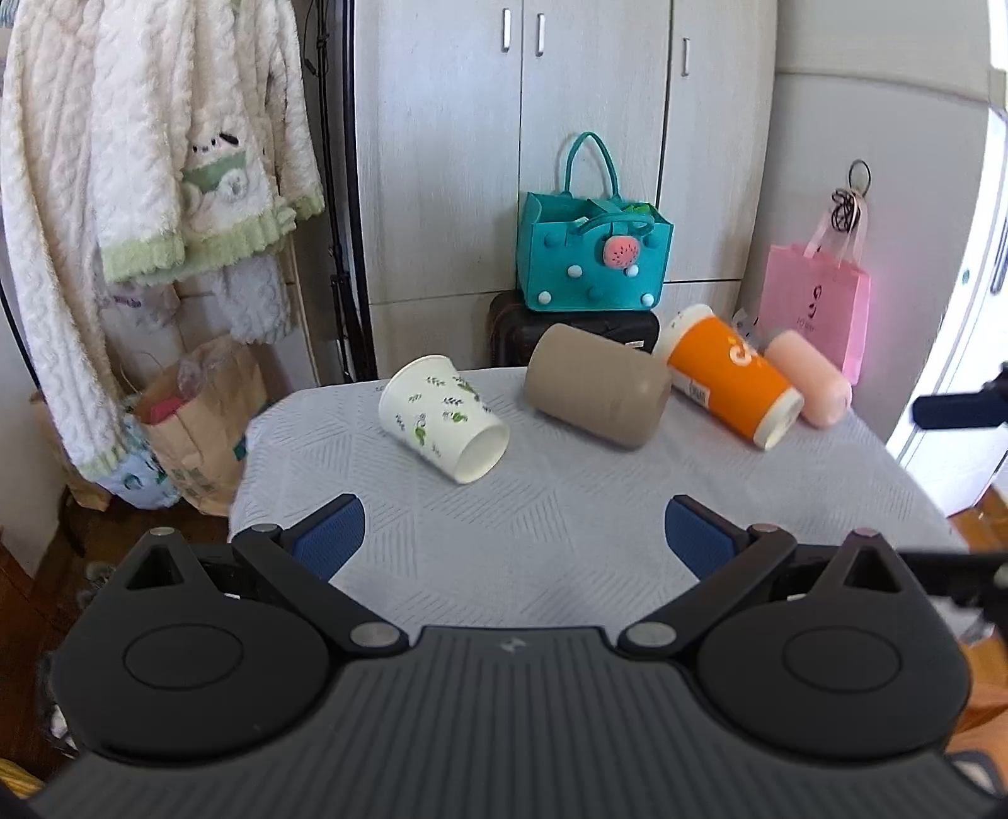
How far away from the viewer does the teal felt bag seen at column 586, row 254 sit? Approximately 85.1 cm
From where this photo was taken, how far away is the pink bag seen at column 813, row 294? Approximately 89.7 cm
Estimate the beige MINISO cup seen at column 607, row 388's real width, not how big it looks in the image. Approximately 7.2 cm
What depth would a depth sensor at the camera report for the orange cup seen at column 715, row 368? Approximately 38.2 cm
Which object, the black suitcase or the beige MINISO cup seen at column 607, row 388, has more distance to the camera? The black suitcase
